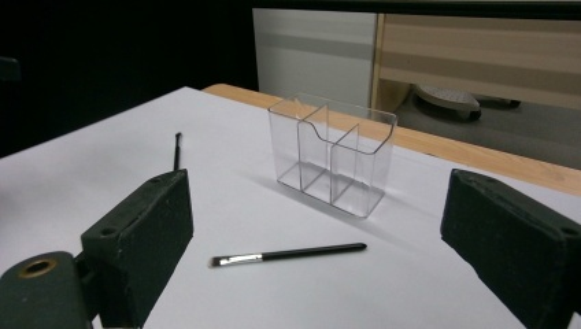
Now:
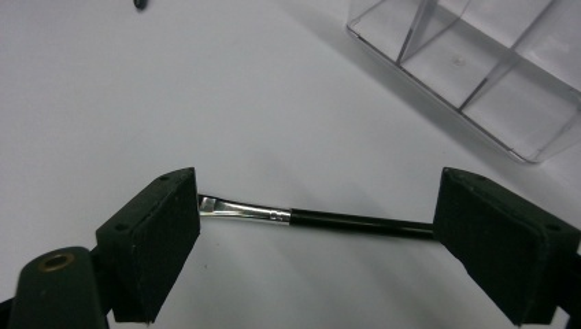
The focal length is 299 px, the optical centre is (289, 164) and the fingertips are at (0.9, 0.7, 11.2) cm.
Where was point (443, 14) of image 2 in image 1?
[317, 168]
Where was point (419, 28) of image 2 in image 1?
[305, 174]
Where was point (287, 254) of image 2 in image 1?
[263, 275]
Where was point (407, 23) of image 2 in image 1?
[299, 173]
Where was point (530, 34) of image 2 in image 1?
[357, 171]
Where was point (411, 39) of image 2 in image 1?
[302, 179]
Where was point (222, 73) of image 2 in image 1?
[220, 208]
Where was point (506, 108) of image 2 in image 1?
[351, 200]
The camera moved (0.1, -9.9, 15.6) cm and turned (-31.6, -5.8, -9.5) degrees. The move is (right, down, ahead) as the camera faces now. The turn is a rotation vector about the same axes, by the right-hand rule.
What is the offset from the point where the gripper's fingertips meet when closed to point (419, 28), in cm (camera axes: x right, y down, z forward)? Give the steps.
In image 1: (305, 174)
Lens distortion: small
Corrected for the turn = (305, 174) rotated by (31.6, 5.8, 9.5) degrees = (354, -1)
Parallax in x = 354 − 419 = -65 px
Pixels from centre = 354 − 289 = 65 px
Depth = (focal length × move right − pixels from centre × move ahead) / parallax = (299 × 0.1 − 65 × 15.6) / (-65) = (29.9 − 1014) / (-65) = -984.1 / (-65) = 15.1 cm
Right of the camera = (x − centre x) × depth / focal length = (419 − 289) × 15.1 / 299 = 6.6 cm
Down from the camera = (y − centre y) × depth / focal length = (28 − 164) × 15.1 / 299 = -6.9 cm
From the fingertips = (right, down, depth) − fingertips = (6.6, -6.9, 15.1) − (0.9, 0.7, 11.2) = (5.7, -7.6, 3.9) cm
Between the fingers? no
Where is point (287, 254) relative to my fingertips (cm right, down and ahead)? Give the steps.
In image 1: (263, 275)
Lens distortion: small
Corrected for the turn = (263, 275) rotated by (31.6, 5.8, 9.5) degrees = (291, 102)
Parallax in y = 102 − 254 = -152 px
Pixels from centre = 102 − 164 = -62 px
Depth = (focal length × move down − pixels from centre × move ahead) / parallax = (299 × (-9.9) − (-62) × 15.6) / (-152) = (-2960.1 − (-967.2)) / (-152) = -1992.9 / (-152) = 13.1 cm
Right of the camera = (x − centre x) × depth / focal length = (287 − 289) × 13.1 / 299 = -0.1 cm
Down from the camera = (y − centre y) × depth / focal length = (254 − 164) × 13.1 / 299 = 3.9 cm
From the fingertips = (right, down, depth) − fingertips = (-0.1, 3.9, 13.1) − (0.9, 0.7, 11.2) = (-1.0, 3.2, 1.9) cm
Between the fingers? no
